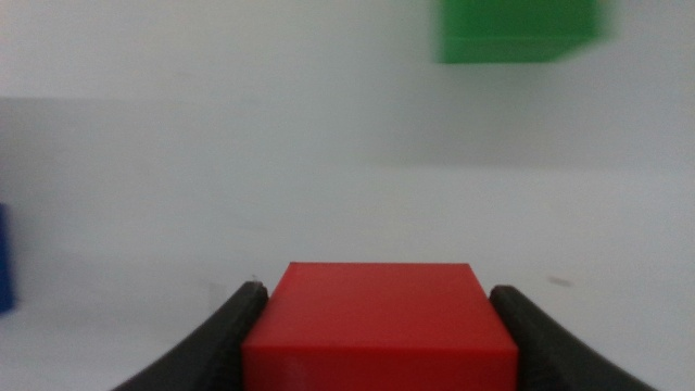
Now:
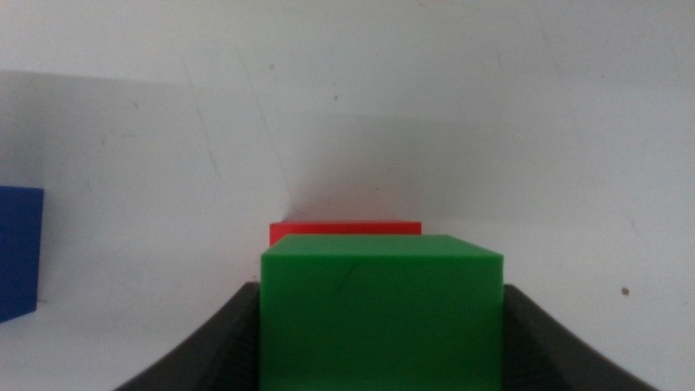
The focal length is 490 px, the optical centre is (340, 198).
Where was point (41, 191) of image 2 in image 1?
[4, 205]
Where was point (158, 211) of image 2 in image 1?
[105, 219]
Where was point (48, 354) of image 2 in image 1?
[30, 343]
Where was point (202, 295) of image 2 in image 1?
[150, 292]
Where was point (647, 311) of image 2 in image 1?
[578, 298]
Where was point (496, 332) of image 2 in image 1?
on the gripper
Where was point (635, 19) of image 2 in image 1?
out of view
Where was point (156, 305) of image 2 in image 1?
[113, 301]
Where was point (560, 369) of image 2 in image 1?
on the gripper
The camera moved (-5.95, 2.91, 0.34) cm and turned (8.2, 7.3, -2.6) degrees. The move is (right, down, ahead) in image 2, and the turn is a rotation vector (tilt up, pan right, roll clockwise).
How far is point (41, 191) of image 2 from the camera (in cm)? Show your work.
Match in image 1: (4, 205)
Lens distortion: small
Corrected for the turn = (4, 205) rotated by (-8.2, -7.3, 2.6) degrees = (-103, 262)
Shift in x = -103 − 41 = -144 px
Pixels from centre = -103 − 340 = -443 px
Depth = (focal length × move right − pixels from centre × move ahead) ÷ shift = (490 × (-5.95) − (-443) × 0.34) ÷ (-144) = (-2915.5 − (-150.62)) ÷ (-144) = -2764.88 ÷ (-144) = 19.2 cm
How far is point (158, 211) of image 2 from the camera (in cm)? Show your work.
Match in image 1: (105, 219)
Lens distortion: small
Corrected for the turn = (105, 219) rotated by (-8.2, -7.3, 2.6) degrees = (16, 281)
Shift in x = 16 − 158 = -142 px
Pixels from centre = 16 − 340 = -324 px
Depth = (focal length × move right − pixels from centre × move ahead) ÷ shift = (490 × (-5.95) − (-324) × 0.34) ÷ (-142) = (-2915.5 − (-110.16)) ÷ (-142) = -2805.34 ÷ (-142) = 19.8 cm
